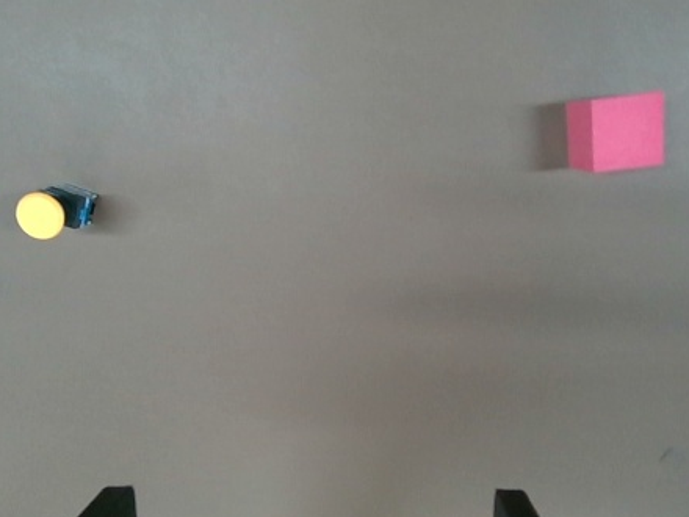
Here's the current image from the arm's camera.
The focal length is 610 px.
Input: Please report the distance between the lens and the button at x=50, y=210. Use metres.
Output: 0.503 m.
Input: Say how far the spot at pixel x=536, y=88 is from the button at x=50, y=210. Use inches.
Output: 17.0 in.
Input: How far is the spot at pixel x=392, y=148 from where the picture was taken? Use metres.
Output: 0.566 m.
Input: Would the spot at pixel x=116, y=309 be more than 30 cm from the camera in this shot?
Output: Yes.
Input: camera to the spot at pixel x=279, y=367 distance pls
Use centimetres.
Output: 61.5 cm.
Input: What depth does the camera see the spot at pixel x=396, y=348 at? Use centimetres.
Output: 60.9 cm.
